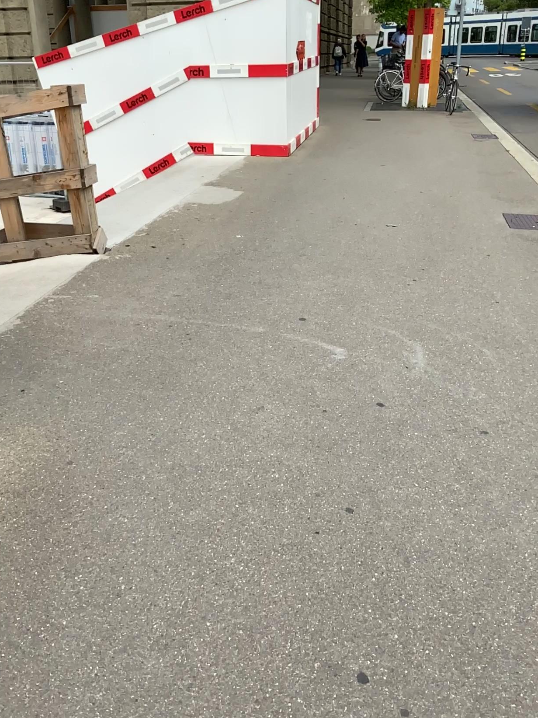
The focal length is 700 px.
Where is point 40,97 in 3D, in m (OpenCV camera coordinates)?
(-1.50, -1.71, 4.53)

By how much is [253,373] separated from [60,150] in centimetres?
248

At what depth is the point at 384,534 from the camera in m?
2.14

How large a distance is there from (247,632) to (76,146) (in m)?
3.80

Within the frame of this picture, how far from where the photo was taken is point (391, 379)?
307 cm

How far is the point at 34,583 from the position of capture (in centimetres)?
195

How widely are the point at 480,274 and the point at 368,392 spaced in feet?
6.03

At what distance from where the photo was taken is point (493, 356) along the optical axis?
3313mm

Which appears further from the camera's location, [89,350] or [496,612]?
[89,350]

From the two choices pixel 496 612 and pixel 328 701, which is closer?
pixel 328 701

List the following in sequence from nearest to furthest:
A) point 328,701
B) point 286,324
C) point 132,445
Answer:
point 328,701
point 132,445
point 286,324

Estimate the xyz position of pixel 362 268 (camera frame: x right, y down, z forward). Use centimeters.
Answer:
(61, -59, 452)

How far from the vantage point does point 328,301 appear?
3974 millimetres

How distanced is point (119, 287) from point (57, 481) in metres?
1.99

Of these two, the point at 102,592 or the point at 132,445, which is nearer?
the point at 102,592

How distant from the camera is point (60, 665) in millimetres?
1694

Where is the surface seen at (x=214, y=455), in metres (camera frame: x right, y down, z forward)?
(-0.20, 0.35, 2.54)

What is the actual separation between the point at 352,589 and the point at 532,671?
1.59ft

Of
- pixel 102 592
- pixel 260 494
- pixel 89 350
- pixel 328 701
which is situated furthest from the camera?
pixel 89 350

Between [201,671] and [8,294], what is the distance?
295cm

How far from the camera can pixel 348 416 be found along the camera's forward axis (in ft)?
9.16

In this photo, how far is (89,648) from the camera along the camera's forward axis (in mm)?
1739

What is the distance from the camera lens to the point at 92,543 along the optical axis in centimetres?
209
